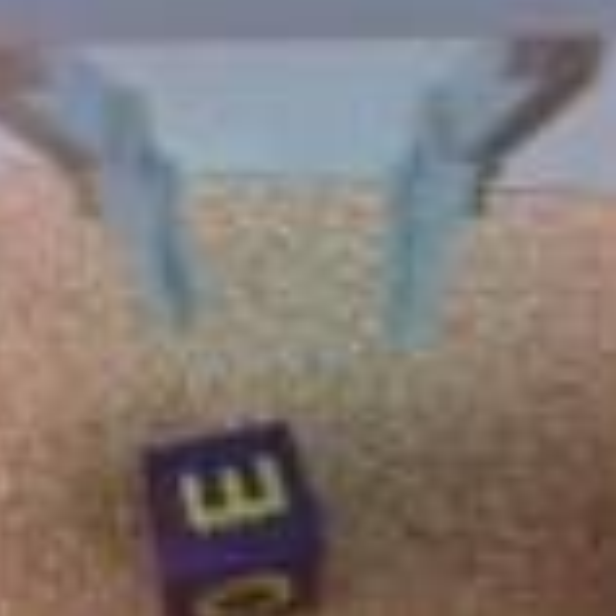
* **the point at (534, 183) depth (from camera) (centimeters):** 33
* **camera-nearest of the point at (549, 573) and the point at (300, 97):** point at (549, 573)
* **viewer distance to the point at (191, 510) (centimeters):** 18
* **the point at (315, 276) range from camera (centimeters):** 28
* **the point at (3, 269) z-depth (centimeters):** 27
